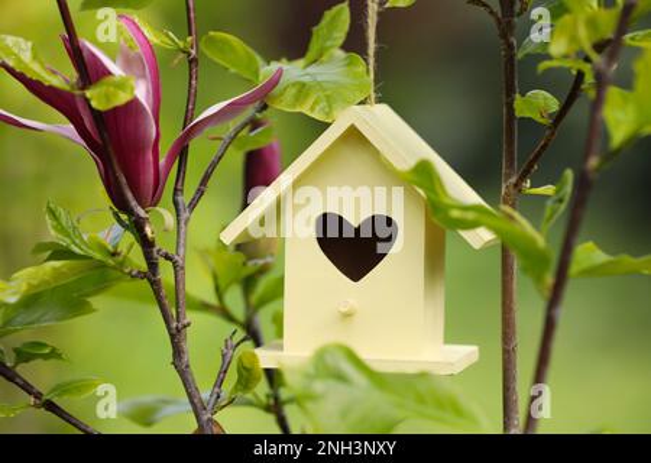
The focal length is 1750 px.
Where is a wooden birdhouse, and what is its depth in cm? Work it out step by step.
Location: (360, 246)
Opposite edges: (340, 116), (381, 368)
Size in the image = √((381 - 340)² + (368 - 116)²) = 255 px
Real size ≈ 12.8 cm
Distance = focal length × real size / size in the image = 1750 × 12.8 / 255 = 87.8 cm
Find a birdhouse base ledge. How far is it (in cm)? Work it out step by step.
Location: (433, 365)
Opposite edges: (259, 356), (473, 362)
Size in the image = √((473 - 259)² + (362 - 356)²) = 214 px
Real size ≈ 10.6 cm
Distance = focal length × real size / size in the image = 1750 × 10.6 / 214 = 86.7 cm
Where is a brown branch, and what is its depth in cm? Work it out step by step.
Location: (268, 372)
Opposite edges: (243, 282), (285, 433)
Size in the image = √((285 - 243)² + (433 - 282)²) = 157 px
Real size ≈ 8.9 cm
Distance = focal length × real size / size in the image = 1750 × 8.9 / 157 = 99.2 cm
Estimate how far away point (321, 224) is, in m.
0.89
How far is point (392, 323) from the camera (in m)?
0.86
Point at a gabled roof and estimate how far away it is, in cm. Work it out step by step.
Location: (391, 151)
Opposite edges: (223, 232), (446, 162)
Size in the image = √((446 - 223)² + (232 - 162)²) = 234 px
Real size ≈ 11.5 cm
Distance = focal length × real size / size in the image = 1750 × 11.5 / 234 = 86.0 cm
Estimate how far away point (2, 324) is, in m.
0.84
